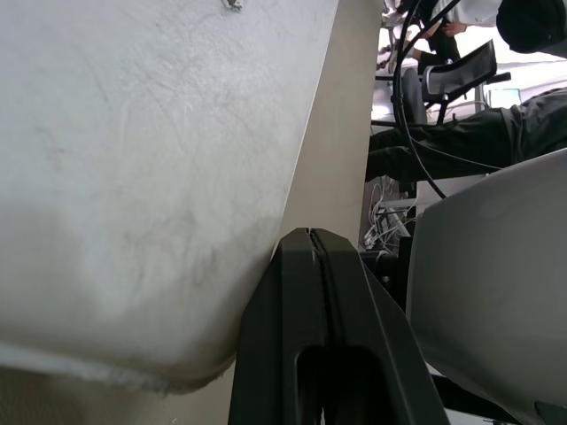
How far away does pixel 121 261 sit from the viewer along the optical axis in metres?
0.06

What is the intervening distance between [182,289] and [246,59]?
0.215 feet

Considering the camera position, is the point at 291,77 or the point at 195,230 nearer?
the point at 195,230

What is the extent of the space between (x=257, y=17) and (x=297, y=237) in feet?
0.22

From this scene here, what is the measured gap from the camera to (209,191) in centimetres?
7.5

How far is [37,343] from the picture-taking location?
7.5 cm

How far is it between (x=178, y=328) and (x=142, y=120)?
4.1cm

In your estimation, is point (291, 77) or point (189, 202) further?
point (291, 77)

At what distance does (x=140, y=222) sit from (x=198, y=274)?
0.048ft

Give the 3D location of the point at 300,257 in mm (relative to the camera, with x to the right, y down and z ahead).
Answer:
(4, 8, 69)

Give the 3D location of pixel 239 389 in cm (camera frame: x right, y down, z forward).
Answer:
(-0.7, 2.8, 5.5)

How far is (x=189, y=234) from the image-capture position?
0.228ft

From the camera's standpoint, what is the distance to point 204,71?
0.08 m

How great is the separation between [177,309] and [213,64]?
59 mm

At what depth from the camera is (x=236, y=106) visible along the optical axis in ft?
0.29

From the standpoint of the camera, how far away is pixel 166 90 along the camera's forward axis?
7.4 centimetres

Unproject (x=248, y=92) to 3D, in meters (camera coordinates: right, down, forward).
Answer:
(-0.009, -0.033, 0.094)

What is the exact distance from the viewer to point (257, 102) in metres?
0.10

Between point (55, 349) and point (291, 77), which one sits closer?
point (55, 349)

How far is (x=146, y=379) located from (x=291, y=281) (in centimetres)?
3.3

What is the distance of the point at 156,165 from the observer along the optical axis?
0.07m
